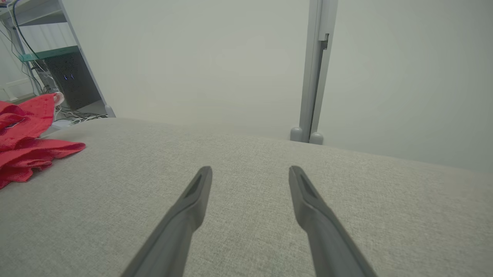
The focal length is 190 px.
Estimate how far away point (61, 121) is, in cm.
149.0
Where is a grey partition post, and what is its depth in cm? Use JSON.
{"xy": [322, 10], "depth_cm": 43.4}
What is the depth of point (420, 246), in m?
0.147
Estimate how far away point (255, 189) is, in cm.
21.2
